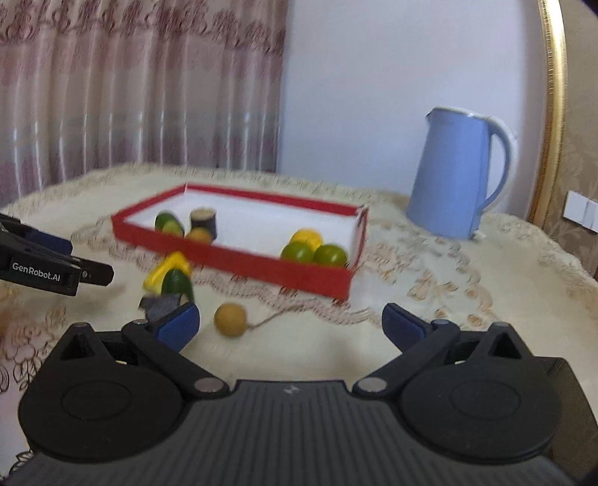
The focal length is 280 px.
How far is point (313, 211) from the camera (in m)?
0.43
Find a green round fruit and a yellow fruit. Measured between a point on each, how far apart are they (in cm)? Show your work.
Green round fruit: pixel (331, 255), depth ≈ 28.5 cm
Yellow fruit: pixel (231, 316), depth ≈ 20.2 cm
Gap in the image plane ≈ 9.6 cm
Depth gap = 28.5 − 20.2 = 8.3 cm
Straight-line distance = √(gap in the image plane² + depth gap²) = √(9.6² + 8.3²) = 12.7 cm
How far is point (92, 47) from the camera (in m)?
0.61
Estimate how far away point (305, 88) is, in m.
1.25
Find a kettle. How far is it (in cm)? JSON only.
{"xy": [449, 201], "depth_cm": 43.1}
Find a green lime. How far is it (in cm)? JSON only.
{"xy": [163, 217], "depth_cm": 33.0}
